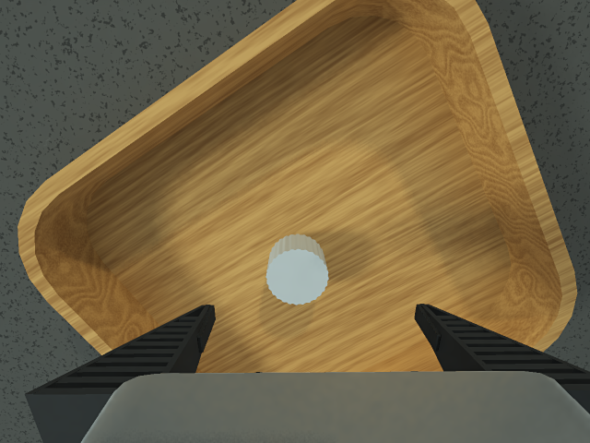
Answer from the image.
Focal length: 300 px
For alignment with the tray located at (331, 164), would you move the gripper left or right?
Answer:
right
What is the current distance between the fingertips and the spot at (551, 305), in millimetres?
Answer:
134 millimetres
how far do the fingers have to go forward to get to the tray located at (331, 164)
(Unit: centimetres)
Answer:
6.4 centimetres
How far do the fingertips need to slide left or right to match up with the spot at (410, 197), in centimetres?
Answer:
6.0 centimetres right
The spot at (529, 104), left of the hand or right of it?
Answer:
right
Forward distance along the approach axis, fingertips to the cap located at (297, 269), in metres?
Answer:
0.040 metres
